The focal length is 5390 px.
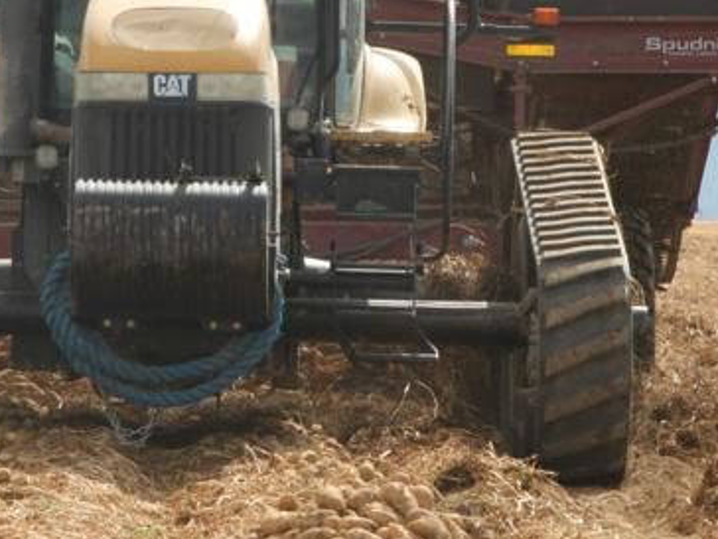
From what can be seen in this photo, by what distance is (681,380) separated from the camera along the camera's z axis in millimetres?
29240

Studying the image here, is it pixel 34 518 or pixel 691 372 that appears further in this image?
pixel 691 372

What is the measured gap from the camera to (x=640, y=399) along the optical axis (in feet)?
88.6

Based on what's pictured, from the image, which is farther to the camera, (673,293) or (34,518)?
(673,293)

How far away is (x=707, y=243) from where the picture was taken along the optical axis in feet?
252

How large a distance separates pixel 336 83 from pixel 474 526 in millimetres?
5787

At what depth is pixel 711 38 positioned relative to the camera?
1223 inches

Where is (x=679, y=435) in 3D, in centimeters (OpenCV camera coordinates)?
(147, 76, 2475)

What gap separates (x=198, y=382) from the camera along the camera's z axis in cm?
2090

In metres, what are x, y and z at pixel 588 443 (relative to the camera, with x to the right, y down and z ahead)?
(0.91, 0.69, 21.38)

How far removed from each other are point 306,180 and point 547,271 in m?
1.16

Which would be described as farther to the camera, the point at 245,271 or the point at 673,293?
the point at 673,293

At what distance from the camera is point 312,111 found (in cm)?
2247

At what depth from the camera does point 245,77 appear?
20713mm

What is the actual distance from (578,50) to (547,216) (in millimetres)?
8903

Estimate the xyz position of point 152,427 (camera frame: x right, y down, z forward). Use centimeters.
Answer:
(-84, 64, 2189)

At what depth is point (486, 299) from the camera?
26469mm

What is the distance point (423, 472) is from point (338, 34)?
286 cm

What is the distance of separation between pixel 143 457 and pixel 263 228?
1305 millimetres

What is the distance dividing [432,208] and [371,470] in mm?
8379

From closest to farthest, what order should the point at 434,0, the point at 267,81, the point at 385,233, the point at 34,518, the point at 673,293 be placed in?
the point at 34,518, the point at 267,81, the point at 385,233, the point at 434,0, the point at 673,293

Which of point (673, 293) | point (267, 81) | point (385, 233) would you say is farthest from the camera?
point (673, 293)

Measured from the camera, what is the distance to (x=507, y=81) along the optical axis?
30944 millimetres
